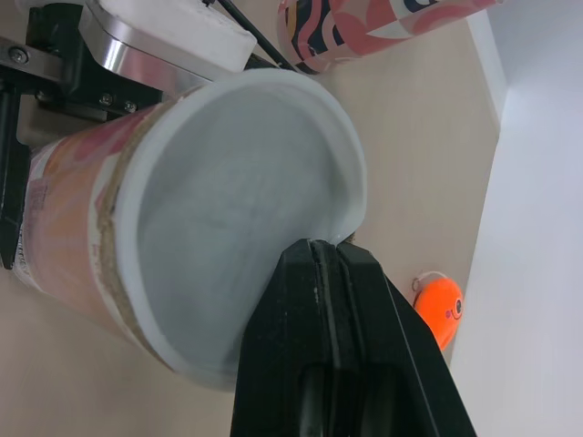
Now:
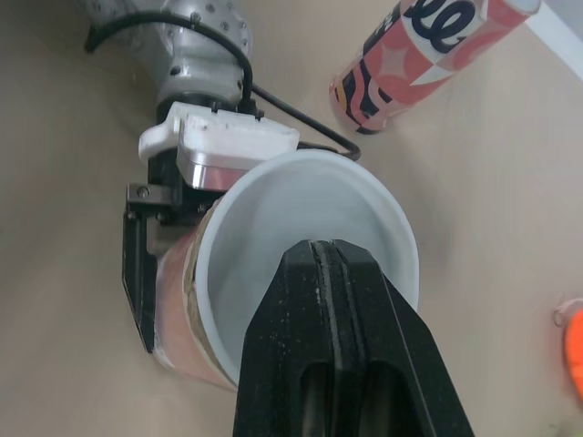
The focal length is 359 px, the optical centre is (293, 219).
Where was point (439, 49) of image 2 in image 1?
[408, 5]
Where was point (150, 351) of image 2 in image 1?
[9, 268]
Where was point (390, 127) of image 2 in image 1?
[329, 72]
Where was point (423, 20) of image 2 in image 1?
out of view
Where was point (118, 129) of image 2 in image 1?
out of view
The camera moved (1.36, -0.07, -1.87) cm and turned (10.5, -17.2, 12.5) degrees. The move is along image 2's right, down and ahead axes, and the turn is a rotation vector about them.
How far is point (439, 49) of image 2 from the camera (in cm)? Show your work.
Same point in image 1: (408, 5)
Lens distortion: small
Without the rotation = (408, 5) rotated by (-10.5, 17.2, -12.5) degrees = (477, 34)
Disparity in x = 477 − 439 = 38 px
Pixels from centre = 477 − 293 = 184 px
Depth = (focal length × move right − pixels from centre × move ahead) / disparity = (359 × 1.36 − 184 × (-1.87)) / 38 = (488.24 − (-344.08)) / 38 = 832.32 / 38 = 21.9 cm
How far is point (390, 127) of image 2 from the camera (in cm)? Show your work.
Same point in image 1: (329, 72)
Lens distortion: small
Without the rotation = (329, 72) rotated by (-10.5, 17.2, -12.5) degrees = (411, 121)
Disparity in x = 411 − 390 = 21 px
Pixels from centre = 411 − 293 = 118 px
Depth = (focal length × move right − pixels from centre × move ahead) / disparity = (359 × 1.36 − 118 × (-1.87)) / 21 = (488.24 − (-220.66)) / 21 = 708.9 / 21 = 33.8 cm
